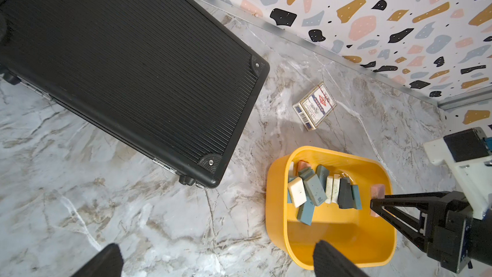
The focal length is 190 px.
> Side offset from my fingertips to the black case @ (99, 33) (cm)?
Just about 14 cm to the left.
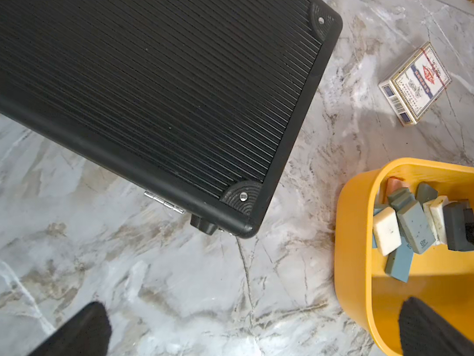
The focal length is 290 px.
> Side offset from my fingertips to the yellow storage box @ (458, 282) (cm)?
Just about 25 cm to the right.
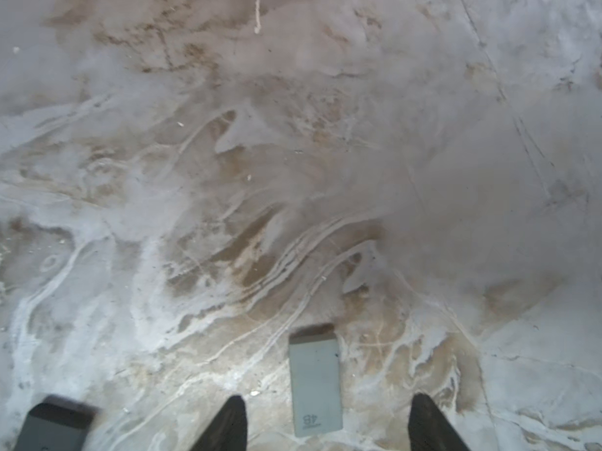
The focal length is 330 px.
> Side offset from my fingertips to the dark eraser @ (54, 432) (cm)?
Just about 12 cm to the left.
